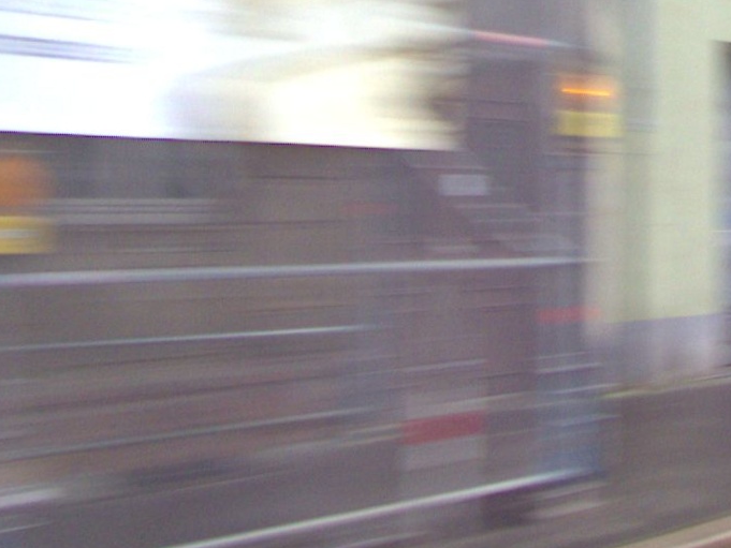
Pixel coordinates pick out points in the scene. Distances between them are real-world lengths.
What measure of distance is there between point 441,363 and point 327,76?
3.80m

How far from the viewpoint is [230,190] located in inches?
275

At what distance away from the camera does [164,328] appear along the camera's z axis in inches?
261

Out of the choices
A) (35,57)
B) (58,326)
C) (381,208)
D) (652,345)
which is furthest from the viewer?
(652,345)

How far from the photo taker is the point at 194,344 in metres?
6.70

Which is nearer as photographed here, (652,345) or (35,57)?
(35,57)

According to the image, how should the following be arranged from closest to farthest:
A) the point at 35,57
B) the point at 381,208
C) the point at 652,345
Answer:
the point at 35,57 < the point at 381,208 < the point at 652,345

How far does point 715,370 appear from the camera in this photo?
868 cm

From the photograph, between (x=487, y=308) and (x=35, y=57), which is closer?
(x=35, y=57)

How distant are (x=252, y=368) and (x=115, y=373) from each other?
75cm

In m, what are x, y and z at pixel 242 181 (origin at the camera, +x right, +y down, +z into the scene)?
(-0.72, -0.55, 6.81)

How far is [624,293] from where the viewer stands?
27.1 ft

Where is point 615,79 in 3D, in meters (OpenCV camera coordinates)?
(1.94, -1.46, 8.11)

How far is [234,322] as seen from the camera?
269 inches

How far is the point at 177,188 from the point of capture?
287 inches

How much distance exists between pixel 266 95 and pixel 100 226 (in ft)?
7.97

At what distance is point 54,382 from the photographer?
6.33 meters

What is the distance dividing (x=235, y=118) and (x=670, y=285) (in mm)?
5235

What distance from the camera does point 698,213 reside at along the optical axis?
858cm

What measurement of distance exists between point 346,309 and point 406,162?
1.19m

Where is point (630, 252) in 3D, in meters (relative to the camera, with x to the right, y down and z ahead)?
(2.09, -0.15, 8.26)

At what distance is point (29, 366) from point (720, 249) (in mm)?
5367
